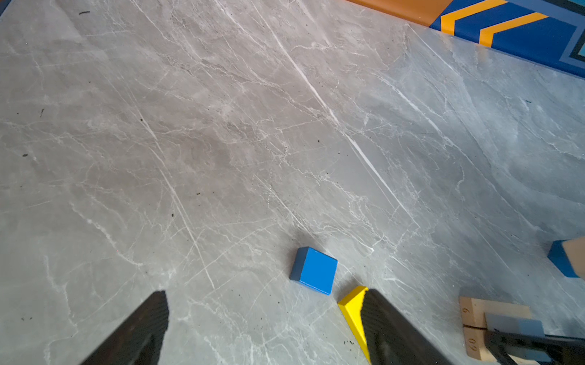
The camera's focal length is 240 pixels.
estimated depth of the yellow wooden bar located at (353, 314): 23.9 cm
the dark blue wooden cube located at (314, 270)–the spot at pixel (150, 312) distance: 16.1 cm
depth of the spot at pixel (37, 184): 19.4 cm
direct distance the spot at pixel (37, 184)–the yellow wooden bar located at (353, 314): 30.8 cm
the dark blue wooden cube located at (314, 270) camera range: 22.3 cm
the spot at pixel (388, 168) camera distance: 31.7 cm
